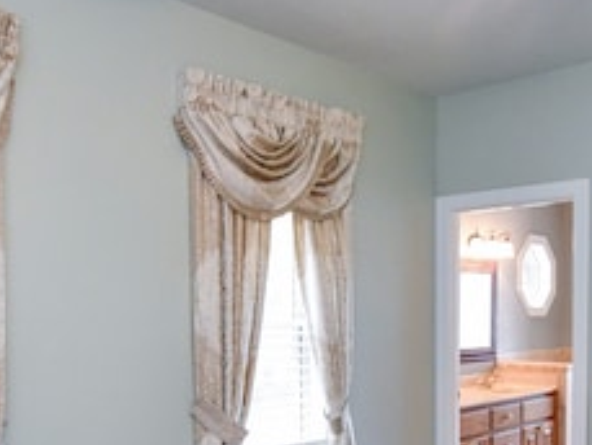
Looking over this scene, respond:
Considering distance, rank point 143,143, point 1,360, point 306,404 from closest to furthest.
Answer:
point 1,360, point 143,143, point 306,404

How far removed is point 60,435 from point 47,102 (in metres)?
1.19

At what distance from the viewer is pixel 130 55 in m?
2.98

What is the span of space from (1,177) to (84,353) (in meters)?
0.68

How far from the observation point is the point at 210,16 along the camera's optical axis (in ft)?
10.7

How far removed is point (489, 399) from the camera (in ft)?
15.8

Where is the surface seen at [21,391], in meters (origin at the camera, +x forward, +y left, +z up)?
(2.54, 0.94, -0.60)

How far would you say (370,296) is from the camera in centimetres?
388

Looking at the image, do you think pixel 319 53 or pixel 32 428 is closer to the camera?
pixel 32 428

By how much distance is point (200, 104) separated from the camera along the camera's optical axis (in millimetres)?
3128

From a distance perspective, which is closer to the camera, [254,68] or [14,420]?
[14,420]

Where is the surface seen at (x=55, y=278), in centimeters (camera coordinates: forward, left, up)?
(267, 85, -21)

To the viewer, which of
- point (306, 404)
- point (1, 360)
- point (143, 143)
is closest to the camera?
point (1, 360)

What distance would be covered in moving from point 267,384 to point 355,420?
0.59 m

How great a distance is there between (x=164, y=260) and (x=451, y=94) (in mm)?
2160

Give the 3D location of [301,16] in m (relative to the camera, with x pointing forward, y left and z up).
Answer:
(3.28, -0.03, 0.86)

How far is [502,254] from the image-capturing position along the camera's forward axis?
580 centimetres

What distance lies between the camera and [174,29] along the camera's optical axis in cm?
313

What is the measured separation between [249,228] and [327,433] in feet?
3.73

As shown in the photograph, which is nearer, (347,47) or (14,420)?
(14,420)

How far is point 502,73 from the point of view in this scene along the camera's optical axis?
3.95 meters

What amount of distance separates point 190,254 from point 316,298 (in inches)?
29.0

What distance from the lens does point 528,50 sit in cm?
361
